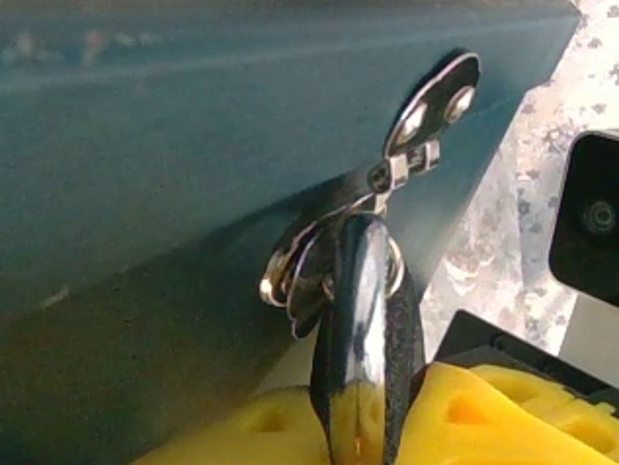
Distance (pixel [536, 301], pixel [106, 59]) (centimetres): 74.4
camera range to pixel [174, 28] (centimetres): 6.1
depth reading for pixel [446, 303] (centimetres): 50.0
line length pixel [446, 303] to pixel [180, 145] (centimetres): 44.8
pixel [467, 422] distance from lens (centimetres): 8.1
viewer distance to pixel [106, 59] (centimetres): 5.5
straight-line distance pixel [596, 18] to pixel [174, 28] (centimetres): 69.4
pixel [536, 301] camera range (centimetres): 75.5
